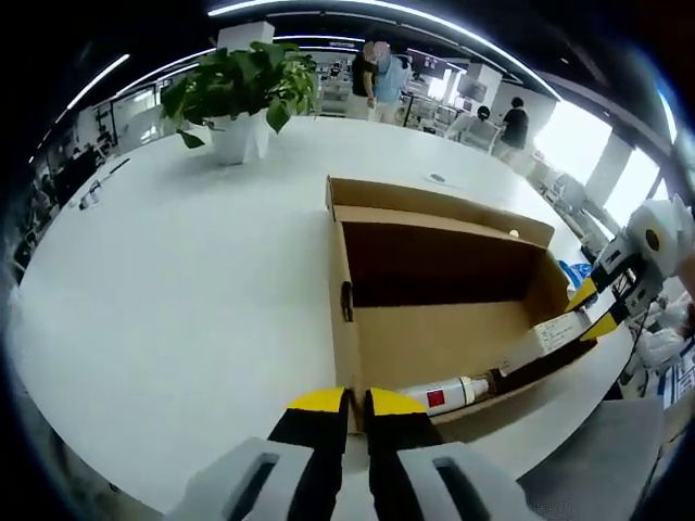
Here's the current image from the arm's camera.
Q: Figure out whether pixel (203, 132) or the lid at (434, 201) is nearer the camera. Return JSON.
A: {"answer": "lid at (434, 201)"}
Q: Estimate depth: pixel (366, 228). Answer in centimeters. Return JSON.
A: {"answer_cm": 17.9}
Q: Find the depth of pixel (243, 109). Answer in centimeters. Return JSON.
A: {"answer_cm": 29.9}
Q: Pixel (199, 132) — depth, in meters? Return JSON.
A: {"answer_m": 0.593}
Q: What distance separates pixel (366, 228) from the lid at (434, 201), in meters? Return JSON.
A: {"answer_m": 0.221}
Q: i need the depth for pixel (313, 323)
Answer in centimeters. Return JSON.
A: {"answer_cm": 22.0}
